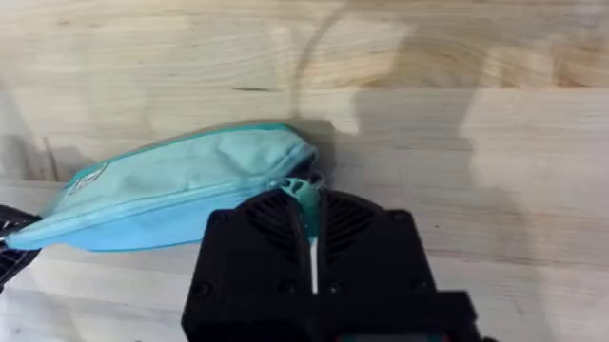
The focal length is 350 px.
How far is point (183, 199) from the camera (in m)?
0.235
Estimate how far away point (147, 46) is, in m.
0.289
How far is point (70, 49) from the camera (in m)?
0.305
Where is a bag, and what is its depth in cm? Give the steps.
Position in the image: (181, 195)
Edges: (7, 239), (317, 155)
Size in the image = sqrt((317 - 7)^2 + (239 - 155)^2) = 321 px
Actual size ≈ 22.8 cm
Distance from the camera = focal length * actual size / size in the image = 350 * 22.8 / 321 = 24.9 cm
